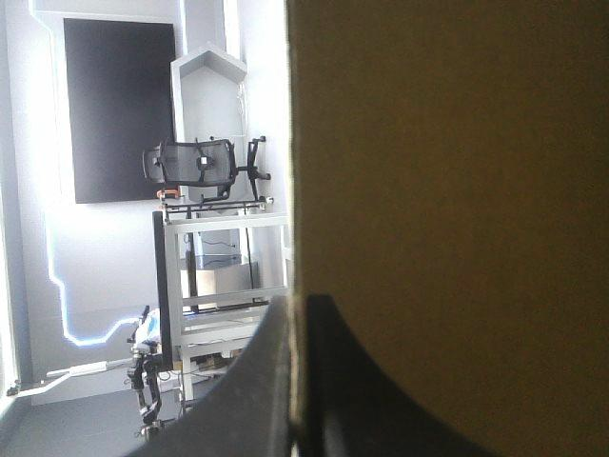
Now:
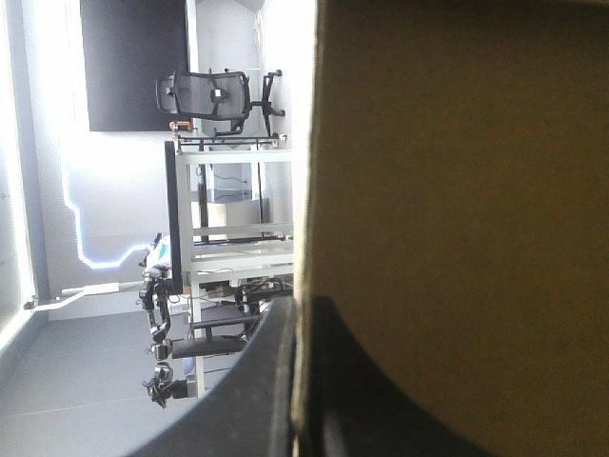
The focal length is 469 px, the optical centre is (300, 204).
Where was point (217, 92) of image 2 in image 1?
[203, 160]
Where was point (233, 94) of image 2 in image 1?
[219, 161]
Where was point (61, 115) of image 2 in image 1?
[47, 190]
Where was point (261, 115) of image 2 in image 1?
[247, 179]
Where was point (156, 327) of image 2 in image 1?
[146, 408]
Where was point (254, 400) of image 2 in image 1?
on the gripper
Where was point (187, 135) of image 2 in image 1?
[175, 203]
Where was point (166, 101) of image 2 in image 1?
[152, 171]
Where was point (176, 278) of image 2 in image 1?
[166, 353]
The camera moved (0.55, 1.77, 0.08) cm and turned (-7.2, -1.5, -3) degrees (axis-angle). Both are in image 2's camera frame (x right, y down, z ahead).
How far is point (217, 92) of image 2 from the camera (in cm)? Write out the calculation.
Match in image 1: (203, 160)
Lens distortion: small
With the camera's turn undone = (203, 160) rotated by (7.2, 1.5, 3) degrees = (218, 95)
Shift in y = 95 − 92 = 3 px, too small to triangulate
Depth ≈ 344.6 cm
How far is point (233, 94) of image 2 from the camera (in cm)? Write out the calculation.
Match in image 1: (219, 161)
Lens distortion: small
With the camera's turn undone = (219, 161) rotated by (7.2, 1.5, 3) degrees = (234, 97)
Shift in y = 97 − 94 = 3 px, too small to triangulate
Depth ≈ 348.1 cm
